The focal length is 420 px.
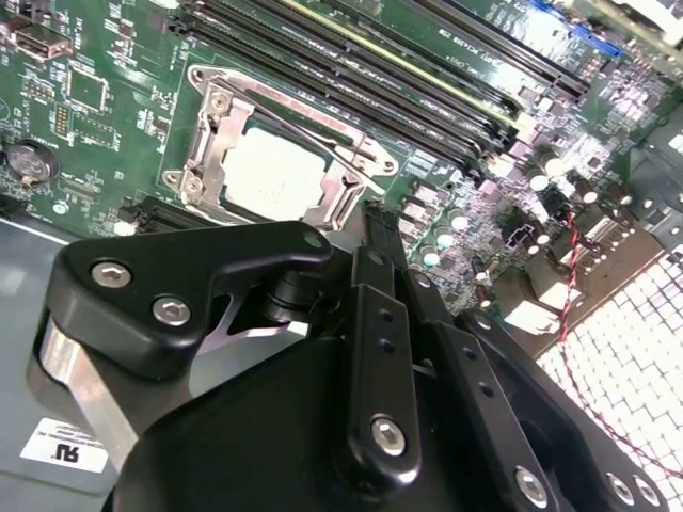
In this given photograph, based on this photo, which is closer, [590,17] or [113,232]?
[590,17]

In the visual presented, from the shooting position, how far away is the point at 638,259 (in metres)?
0.19

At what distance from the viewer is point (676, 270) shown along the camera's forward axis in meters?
0.17

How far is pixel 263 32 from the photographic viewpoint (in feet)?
0.55

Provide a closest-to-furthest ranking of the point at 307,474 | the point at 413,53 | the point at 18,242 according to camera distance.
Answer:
1. the point at 307,474
2. the point at 413,53
3. the point at 18,242

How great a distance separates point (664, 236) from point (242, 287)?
0.608 ft

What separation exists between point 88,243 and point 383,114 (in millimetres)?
140

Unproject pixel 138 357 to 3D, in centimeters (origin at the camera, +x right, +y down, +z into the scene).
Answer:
(-3.4, 1.8, 7.0)

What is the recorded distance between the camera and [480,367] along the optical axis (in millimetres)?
91

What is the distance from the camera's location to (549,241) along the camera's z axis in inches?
8.82

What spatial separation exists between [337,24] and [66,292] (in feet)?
0.47

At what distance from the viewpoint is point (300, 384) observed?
76 millimetres

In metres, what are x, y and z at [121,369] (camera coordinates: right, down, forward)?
(-0.038, 0.020, 0.072)

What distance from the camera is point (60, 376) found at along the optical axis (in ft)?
0.25

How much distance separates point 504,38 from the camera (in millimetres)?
159

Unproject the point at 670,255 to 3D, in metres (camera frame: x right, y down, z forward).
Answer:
(0.140, 0.001, 0.178)

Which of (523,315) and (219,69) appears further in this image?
(523,315)

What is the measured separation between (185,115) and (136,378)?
0.502ft

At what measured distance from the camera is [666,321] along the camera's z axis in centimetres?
16.9

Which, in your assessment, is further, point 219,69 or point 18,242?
point 18,242

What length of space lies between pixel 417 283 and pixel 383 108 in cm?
9.2

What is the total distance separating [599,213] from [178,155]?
20.5 centimetres

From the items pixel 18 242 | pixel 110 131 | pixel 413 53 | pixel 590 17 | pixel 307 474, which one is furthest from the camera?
pixel 18 242
